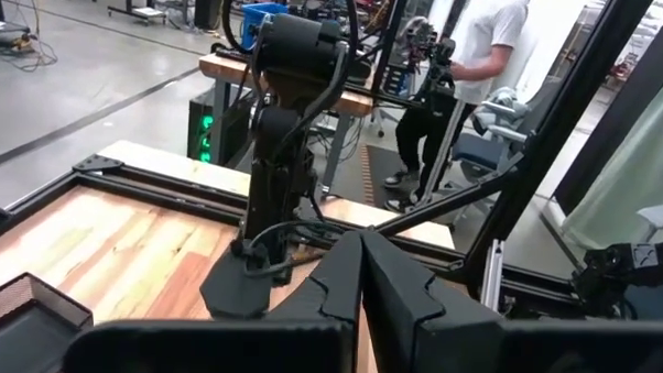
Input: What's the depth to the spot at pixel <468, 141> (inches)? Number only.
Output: 97.4
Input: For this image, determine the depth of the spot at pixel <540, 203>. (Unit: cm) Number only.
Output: 324.6
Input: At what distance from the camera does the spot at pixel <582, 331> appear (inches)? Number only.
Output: 1.4
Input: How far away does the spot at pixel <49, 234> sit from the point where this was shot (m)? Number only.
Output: 0.521
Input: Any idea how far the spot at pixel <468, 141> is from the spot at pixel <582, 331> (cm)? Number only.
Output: 263.1
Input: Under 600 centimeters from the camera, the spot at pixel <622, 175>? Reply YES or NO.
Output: YES.
